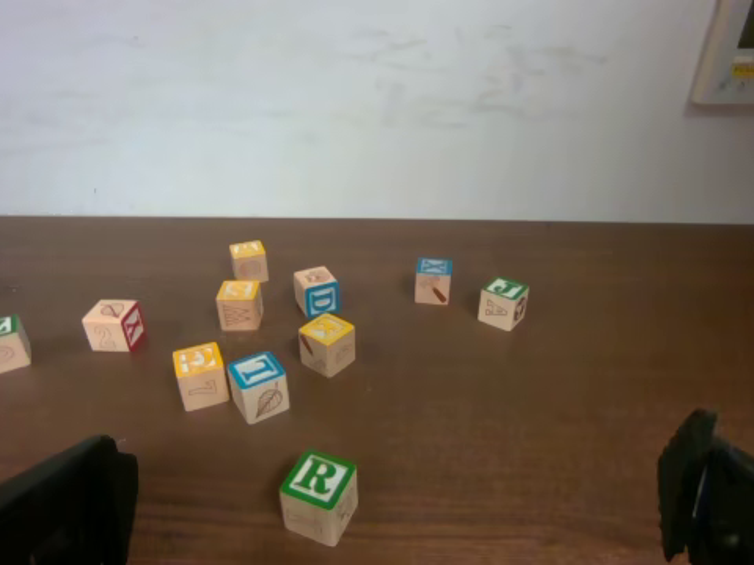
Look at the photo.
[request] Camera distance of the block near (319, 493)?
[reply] About 25.1 cm
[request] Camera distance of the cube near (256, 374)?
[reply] About 32.9 cm
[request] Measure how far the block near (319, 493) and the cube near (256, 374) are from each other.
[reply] About 10.2 cm
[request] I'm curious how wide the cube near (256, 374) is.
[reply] About 3.5 cm
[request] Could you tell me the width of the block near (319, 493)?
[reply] About 4.1 cm
